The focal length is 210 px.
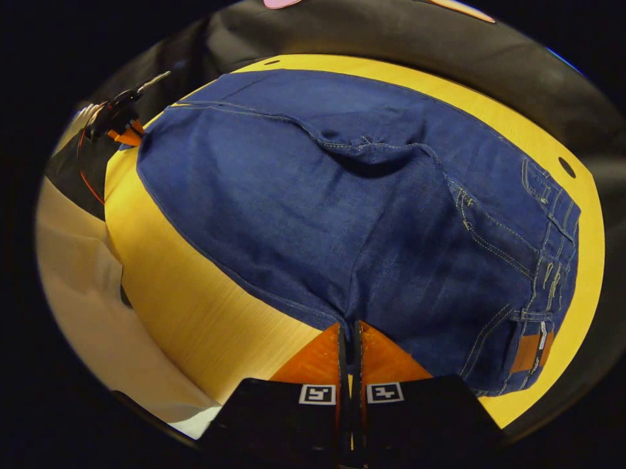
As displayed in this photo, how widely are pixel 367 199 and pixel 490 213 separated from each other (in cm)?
11.9

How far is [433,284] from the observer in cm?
13.3

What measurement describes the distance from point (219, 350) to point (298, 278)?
11.5 centimetres

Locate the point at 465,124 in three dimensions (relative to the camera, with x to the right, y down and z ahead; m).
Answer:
(0.188, -0.168, 0.182)

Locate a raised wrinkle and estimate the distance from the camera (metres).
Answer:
(368,150), 0.171 metres

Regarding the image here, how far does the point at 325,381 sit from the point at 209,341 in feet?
0.45

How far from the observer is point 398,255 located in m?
0.15

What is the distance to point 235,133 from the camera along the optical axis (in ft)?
0.75

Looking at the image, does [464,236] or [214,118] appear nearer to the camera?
[464,236]

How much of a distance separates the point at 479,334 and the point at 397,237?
0.12 m

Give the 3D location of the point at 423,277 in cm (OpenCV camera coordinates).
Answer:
(8.1, 3.7, 13.7)

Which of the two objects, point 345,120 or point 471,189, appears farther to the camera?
point 345,120

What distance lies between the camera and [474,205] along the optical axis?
0.475 feet

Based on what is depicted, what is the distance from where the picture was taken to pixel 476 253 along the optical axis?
0.438 feet

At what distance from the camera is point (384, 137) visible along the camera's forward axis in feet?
0.60

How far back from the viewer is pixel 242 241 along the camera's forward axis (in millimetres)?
177

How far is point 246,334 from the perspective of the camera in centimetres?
15.4

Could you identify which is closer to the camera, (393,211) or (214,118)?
(393,211)

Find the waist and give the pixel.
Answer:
[550,261]
